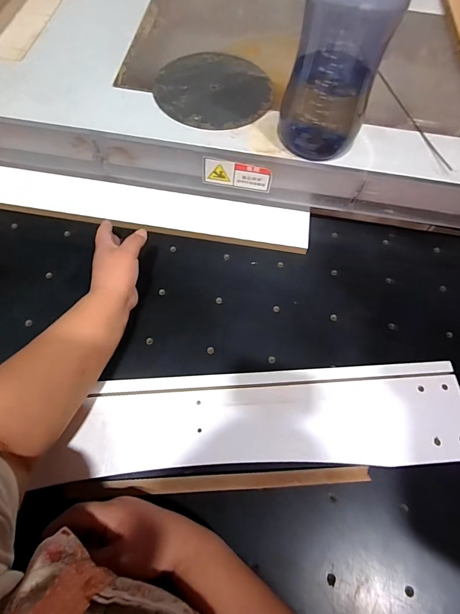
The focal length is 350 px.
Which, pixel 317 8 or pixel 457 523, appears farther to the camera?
pixel 457 523

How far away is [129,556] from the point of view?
0.996 feet

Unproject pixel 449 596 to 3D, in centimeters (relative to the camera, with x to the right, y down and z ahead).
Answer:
(23.2, 30.6, 36.9)

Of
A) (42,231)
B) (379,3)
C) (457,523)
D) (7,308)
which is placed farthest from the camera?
(42,231)

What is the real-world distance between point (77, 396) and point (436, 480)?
42.3 centimetres

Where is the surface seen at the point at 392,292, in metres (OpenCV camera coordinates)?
(0.242, -0.021, 0.521)

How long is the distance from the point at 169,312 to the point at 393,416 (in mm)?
319

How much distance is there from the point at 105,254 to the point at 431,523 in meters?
0.498

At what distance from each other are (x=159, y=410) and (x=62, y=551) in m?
0.175

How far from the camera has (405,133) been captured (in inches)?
19.65

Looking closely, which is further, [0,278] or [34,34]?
[34,34]

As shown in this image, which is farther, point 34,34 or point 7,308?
point 34,34

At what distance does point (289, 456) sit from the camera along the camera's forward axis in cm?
40.2

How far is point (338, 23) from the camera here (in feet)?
1.170

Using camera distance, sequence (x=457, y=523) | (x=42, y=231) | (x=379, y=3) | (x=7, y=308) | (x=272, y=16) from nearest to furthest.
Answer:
(x=379, y=3), (x=457, y=523), (x=7, y=308), (x=42, y=231), (x=272, y=16)

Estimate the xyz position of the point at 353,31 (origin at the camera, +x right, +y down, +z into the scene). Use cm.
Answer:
(12.7, -28.4, 36.0)

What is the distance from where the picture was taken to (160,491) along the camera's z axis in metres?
0.393

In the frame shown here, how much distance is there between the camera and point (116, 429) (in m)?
0.408

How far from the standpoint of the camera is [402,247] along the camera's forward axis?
55.9cm

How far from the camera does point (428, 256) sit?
0.551m

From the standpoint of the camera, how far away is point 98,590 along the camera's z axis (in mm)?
262

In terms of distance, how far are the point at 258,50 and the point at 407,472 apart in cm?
66.0

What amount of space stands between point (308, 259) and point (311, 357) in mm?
153
